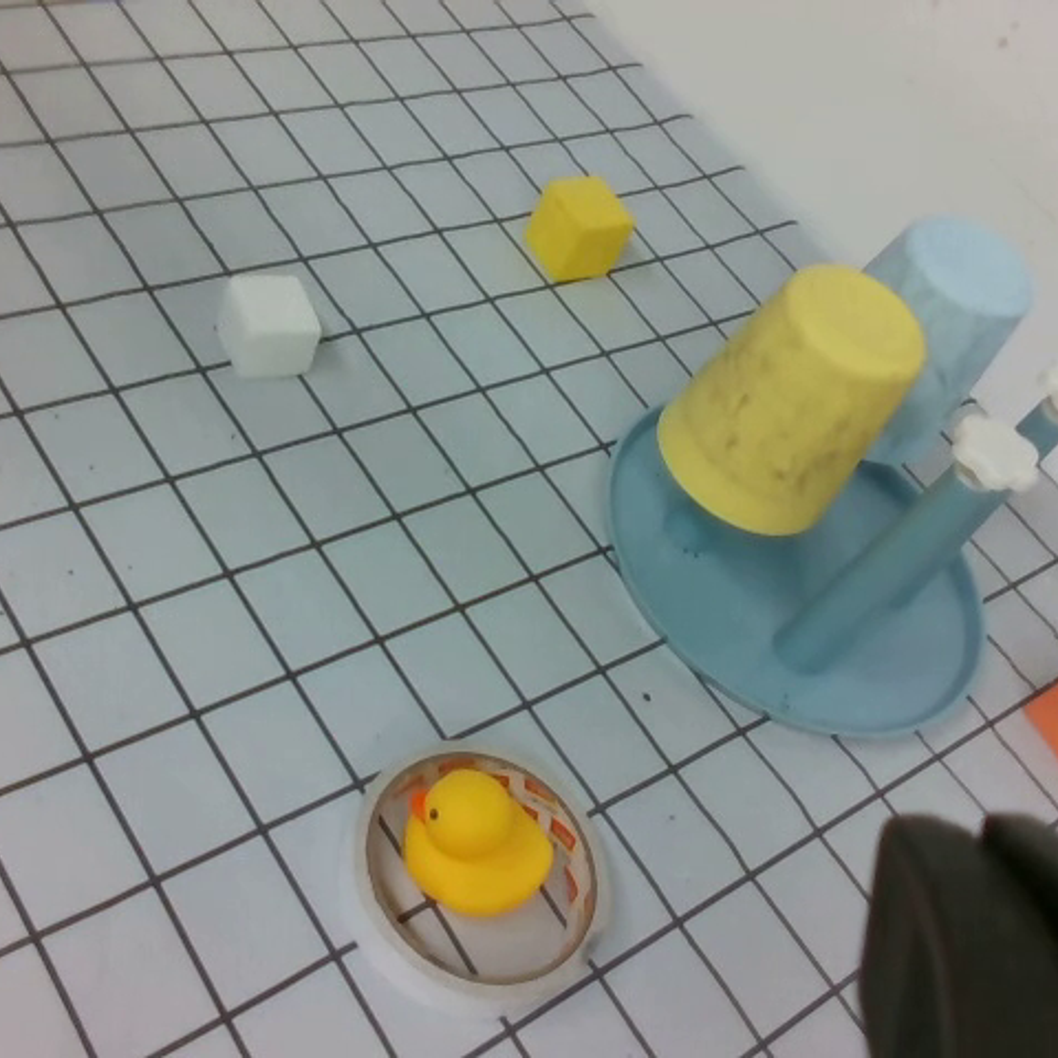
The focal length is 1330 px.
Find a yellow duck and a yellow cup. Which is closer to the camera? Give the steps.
Yellow duck: at (479, 854), depth ~ 43.0 cm
Yellow cup: at (763, 439), depth ~ 48.6 cm
Depths: 43.0 < 48.6
Closer: yellow duck
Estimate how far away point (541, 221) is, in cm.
65.7
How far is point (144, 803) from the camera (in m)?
0.439
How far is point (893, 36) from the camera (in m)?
0.691
